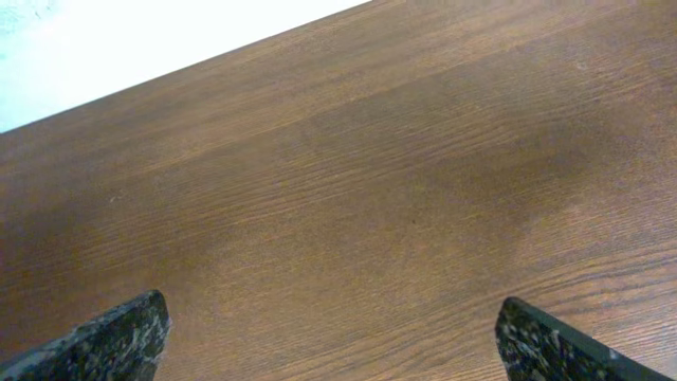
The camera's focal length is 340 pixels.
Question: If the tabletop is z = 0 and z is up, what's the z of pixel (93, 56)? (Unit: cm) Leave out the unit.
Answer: 5.8

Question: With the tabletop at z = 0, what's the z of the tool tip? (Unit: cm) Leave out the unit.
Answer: 21.9

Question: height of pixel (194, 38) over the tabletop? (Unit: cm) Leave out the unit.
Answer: 3.4

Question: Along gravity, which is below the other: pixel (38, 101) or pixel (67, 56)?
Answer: pixel (38, 101)

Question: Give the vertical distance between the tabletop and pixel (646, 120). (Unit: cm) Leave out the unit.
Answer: 0.0

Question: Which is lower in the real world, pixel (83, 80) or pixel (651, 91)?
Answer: pixel (651, 91)

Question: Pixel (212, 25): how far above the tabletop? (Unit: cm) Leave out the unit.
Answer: 4.3

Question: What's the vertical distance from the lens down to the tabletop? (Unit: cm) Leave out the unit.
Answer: 31.8

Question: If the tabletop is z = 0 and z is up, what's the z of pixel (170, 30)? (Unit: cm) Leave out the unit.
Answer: 5.5

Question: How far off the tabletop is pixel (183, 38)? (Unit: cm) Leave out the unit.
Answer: 3.9

